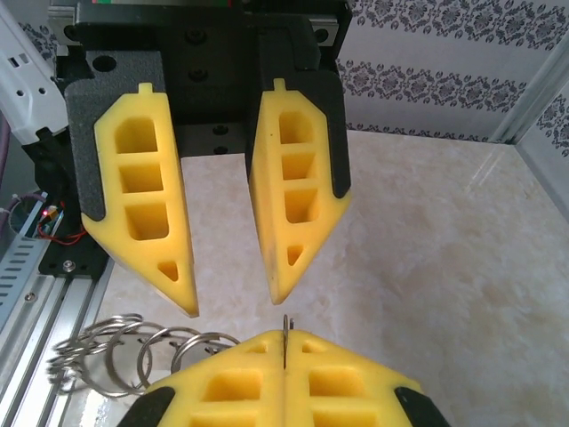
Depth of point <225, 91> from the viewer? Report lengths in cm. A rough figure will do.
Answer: 13 centimetres
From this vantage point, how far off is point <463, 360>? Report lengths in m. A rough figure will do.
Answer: 0.41 metres
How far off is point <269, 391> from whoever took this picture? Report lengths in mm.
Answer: 63 millimetres
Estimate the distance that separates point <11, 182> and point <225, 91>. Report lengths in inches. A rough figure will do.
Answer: 20 inches
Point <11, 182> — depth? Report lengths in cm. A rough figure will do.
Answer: 49 centimetres
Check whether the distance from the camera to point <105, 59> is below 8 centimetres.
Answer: nope
